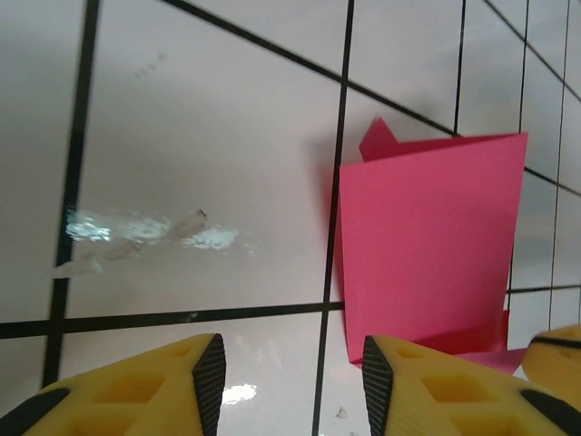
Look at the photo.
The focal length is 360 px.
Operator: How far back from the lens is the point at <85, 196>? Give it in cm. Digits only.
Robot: 9.8
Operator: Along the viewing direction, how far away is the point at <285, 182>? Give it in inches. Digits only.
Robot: 5.5
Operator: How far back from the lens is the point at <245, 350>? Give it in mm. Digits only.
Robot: 132
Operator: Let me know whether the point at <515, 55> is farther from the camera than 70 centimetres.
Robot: no
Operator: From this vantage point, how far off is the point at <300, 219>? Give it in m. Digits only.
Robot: 0.146
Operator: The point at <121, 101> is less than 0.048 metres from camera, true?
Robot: no
